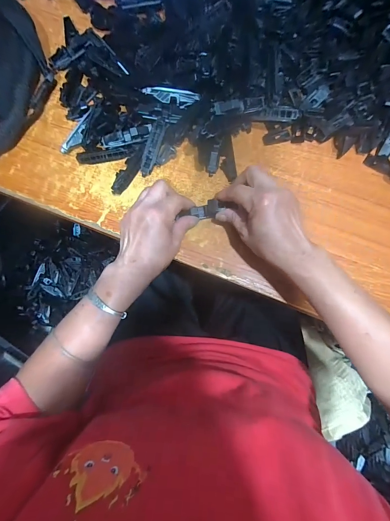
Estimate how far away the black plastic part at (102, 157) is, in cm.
38.1
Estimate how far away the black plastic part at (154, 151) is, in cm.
37.6
